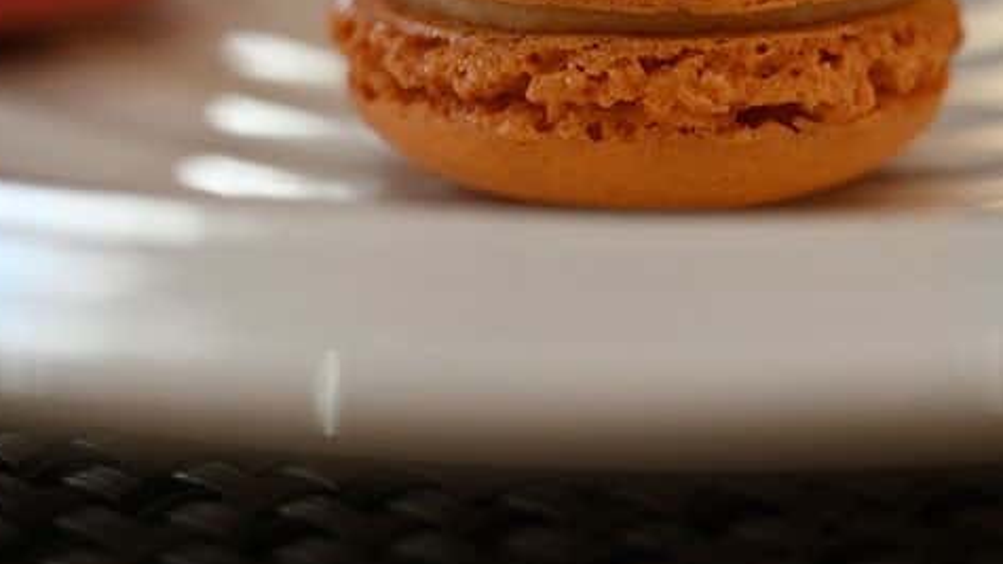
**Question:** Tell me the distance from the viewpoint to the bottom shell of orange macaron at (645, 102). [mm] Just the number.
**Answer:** 275

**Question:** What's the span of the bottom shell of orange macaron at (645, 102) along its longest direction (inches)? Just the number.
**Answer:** 1.7

